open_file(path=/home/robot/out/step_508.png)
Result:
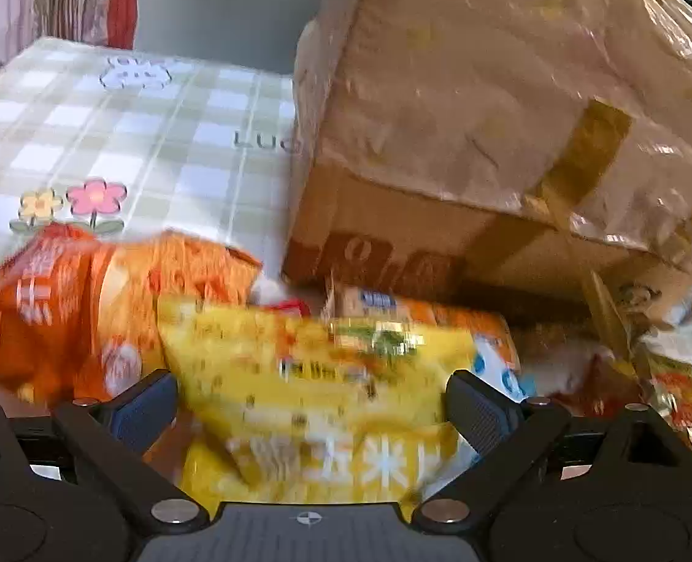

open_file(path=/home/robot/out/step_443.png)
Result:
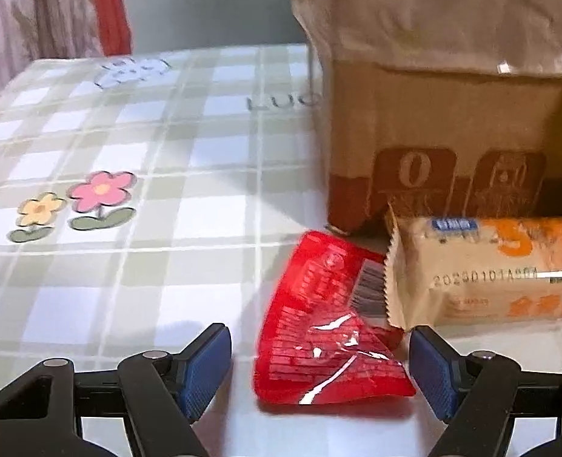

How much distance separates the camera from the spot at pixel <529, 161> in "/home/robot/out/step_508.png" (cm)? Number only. 19.3
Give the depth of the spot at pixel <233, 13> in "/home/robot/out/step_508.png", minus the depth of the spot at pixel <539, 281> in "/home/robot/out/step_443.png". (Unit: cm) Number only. 97.2
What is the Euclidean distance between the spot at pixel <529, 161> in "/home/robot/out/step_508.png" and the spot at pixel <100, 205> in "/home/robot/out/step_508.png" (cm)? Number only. 25.1
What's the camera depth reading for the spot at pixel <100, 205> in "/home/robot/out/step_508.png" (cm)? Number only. 26.1
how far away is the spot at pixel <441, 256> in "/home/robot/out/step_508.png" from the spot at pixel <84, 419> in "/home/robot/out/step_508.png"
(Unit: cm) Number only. 19.8
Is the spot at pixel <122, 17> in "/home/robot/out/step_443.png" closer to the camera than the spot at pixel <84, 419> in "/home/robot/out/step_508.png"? No
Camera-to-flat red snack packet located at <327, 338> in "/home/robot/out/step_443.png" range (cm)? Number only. 15.7
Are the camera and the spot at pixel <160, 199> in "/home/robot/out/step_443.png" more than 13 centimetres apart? Yes
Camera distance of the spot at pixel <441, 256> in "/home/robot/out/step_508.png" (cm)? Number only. 24.3
